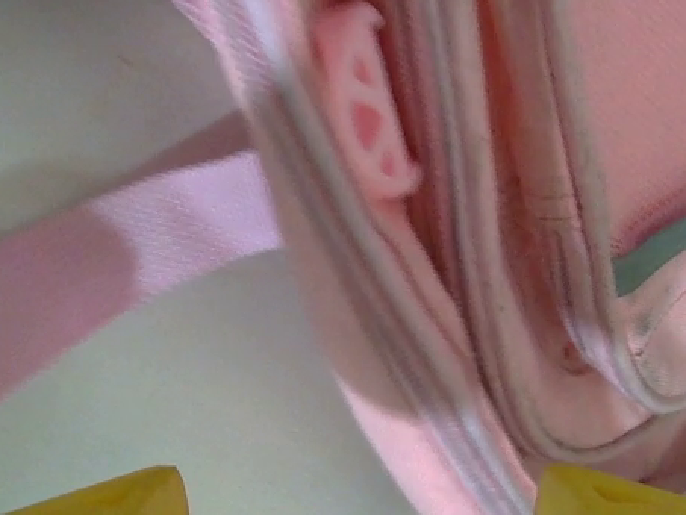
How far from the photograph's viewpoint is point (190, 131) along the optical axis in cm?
14.6

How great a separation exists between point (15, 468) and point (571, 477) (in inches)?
4.38

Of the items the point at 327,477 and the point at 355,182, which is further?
the point at 327,477

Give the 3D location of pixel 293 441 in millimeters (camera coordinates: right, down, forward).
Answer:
(-15, 56, 181)

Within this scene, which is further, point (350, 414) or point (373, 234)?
point (350, 414)

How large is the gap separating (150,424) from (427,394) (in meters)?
0.07

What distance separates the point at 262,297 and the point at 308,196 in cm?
7.1

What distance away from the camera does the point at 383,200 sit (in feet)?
0.35

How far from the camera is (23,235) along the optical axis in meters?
0.12

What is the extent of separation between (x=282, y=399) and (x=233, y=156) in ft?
0.24

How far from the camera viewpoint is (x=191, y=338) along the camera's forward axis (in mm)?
152

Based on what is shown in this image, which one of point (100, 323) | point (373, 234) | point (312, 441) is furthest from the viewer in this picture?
point (312, 441)

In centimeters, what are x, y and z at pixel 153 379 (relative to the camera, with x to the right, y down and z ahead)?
(-4.6, 3.0, 14.6)

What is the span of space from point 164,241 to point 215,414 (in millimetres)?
50

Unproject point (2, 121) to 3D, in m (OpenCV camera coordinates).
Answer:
(-0.067, -0.026, 0.117)

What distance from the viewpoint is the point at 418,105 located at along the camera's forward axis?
0.360 feet

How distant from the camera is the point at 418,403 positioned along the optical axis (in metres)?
0.11

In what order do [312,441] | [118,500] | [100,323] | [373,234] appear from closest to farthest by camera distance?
[118,500], [373,234], [100,323], [312,441]

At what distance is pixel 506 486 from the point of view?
121 millimetres

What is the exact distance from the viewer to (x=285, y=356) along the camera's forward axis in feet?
0.57

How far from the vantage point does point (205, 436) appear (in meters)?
0.16

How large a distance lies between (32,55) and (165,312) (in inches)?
2.48

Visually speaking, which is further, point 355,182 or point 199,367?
point 199,367
